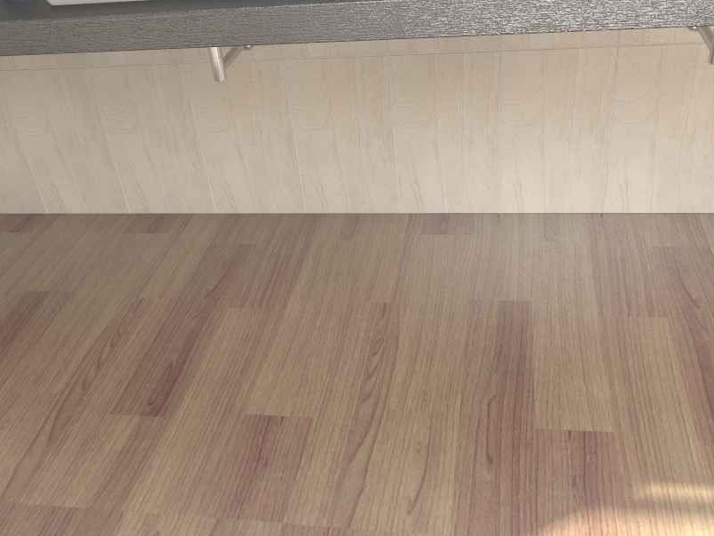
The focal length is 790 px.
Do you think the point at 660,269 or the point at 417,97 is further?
the point at 417,97

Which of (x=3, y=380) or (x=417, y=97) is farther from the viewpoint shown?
(x=417, y=97)

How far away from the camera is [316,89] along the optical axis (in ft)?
7.49

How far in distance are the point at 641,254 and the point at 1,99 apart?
77.8 inches

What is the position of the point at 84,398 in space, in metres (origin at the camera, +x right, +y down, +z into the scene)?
(-0.65, 0.31, 1.87)

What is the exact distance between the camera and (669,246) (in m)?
2.17

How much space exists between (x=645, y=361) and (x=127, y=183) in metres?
1.68

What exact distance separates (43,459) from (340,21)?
114cm

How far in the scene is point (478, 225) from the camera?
7.74 ft

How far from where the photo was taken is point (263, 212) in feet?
8.35

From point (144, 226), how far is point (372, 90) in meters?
0.87

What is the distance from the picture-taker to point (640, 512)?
4.74 ft

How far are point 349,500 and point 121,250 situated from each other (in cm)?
126

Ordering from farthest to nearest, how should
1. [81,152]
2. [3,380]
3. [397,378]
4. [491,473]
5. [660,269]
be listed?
1. [81,152]
2. [660,269]
3. [3,380]
4. [397,378]
5. [491,473]

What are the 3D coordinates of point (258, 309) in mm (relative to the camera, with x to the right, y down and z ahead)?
(-264, 111, 2104)

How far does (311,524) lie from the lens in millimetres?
1492

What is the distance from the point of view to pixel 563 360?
1.82 m

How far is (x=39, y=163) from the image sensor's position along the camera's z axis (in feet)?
8.47

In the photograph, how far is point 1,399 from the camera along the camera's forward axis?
1.89 m

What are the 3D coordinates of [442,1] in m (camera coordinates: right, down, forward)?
(0.17, -0.54, 1.60)

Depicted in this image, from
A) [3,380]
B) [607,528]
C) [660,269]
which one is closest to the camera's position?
[607,528]

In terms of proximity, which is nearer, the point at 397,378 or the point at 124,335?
the point at 397,378

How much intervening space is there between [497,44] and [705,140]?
25.1 inches
